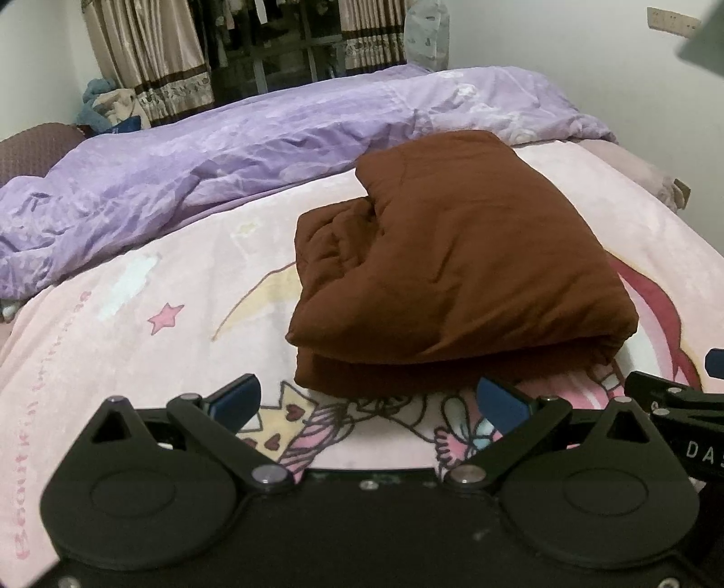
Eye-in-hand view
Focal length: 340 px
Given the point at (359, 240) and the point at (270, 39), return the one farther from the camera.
Looking at the point at (359, 240) and the point at (270, 39), the one further back is the point at (270, 39).
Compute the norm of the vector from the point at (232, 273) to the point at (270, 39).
distance from the point at (232, 273) to the point at (270, 39) is roughly 336.6 centimeters
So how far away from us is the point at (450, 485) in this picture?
The range from the camera to the point at (450, 485) is 5.7 centimeters.
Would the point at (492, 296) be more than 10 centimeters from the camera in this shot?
yes
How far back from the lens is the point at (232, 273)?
In camera coordinates, the point at (232, 273) has a depth of 41.4 centimeters.
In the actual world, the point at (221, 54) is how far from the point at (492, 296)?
In the real scene, the point at (221, 54) and the point at (492, 296) are separated by 364.4 centimeters, point to point.
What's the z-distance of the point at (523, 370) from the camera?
The depth of the point at (523, 370) is 23.9 centimeters.
